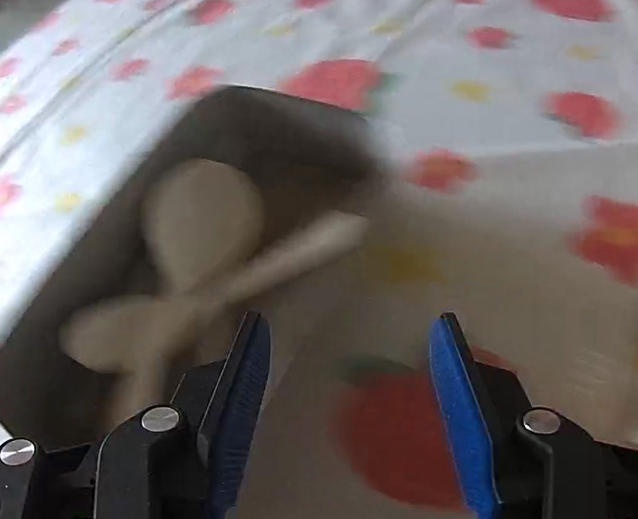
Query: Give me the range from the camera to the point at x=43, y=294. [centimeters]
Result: approximately 20.6 cm
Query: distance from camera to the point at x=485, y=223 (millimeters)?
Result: approximately 249 mm
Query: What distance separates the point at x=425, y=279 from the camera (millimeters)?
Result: approximately 237 mm
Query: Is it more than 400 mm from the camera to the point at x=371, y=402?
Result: no
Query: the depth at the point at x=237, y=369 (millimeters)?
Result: approximately 99 mm
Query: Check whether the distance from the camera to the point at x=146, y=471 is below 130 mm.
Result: yes
